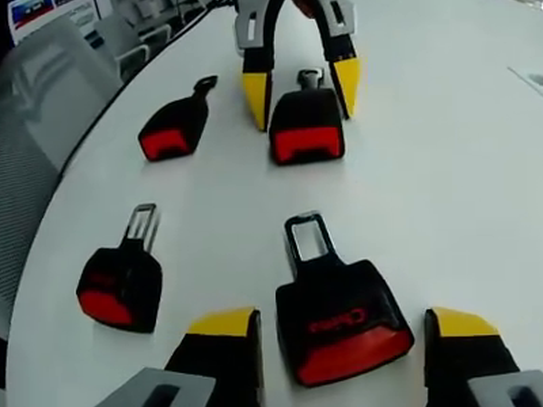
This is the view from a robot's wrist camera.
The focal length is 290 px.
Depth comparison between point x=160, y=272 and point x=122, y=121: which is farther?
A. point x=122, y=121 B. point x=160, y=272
A.
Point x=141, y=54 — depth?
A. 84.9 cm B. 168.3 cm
B.
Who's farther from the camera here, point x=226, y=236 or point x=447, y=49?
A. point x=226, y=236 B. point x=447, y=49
B.
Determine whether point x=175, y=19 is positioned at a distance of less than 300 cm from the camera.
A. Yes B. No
A.
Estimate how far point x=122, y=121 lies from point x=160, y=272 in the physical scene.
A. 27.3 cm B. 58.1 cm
A.
